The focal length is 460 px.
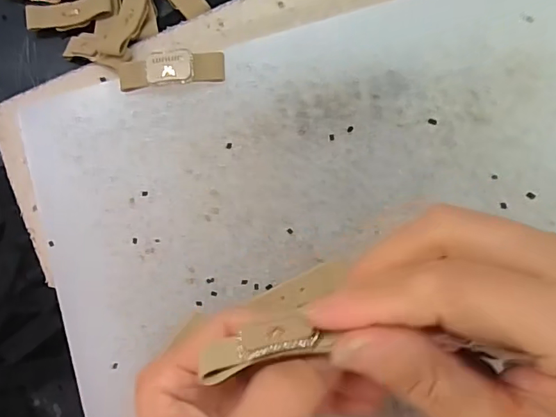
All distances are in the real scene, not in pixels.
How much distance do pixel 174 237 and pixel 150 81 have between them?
0.287 ft

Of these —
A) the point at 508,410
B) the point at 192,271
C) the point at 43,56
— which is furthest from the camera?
the point at 43,56

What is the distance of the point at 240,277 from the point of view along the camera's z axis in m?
0.261

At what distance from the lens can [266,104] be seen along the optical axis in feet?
0.864

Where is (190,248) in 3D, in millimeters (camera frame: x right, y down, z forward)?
(-51, 23, 261)

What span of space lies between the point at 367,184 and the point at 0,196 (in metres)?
0.235

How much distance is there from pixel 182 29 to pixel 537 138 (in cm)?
20.2

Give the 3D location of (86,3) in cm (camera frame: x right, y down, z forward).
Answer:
(-12.8, -13.6, 30.0)

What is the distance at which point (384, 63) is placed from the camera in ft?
0.866

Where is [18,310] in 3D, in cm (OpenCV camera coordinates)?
(-17.3, 6.8, 28.1)

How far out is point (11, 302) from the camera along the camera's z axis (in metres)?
0.282

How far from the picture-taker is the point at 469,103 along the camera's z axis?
264mm

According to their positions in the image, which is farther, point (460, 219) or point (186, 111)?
point (186, 111)

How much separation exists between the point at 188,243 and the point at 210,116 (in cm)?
7.3

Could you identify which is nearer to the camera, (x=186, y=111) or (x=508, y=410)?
(x=508, y=410)

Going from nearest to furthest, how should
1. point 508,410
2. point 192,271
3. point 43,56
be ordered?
point 508,410 → point 192,271 → point 43,56

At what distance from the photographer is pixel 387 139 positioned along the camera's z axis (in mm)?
263

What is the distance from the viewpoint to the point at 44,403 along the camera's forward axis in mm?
308

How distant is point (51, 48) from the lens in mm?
307

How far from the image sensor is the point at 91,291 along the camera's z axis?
10.36 inches

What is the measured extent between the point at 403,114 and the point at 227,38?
111 mm

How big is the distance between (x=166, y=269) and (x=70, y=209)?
6.9cm

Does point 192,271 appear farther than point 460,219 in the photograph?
Yes
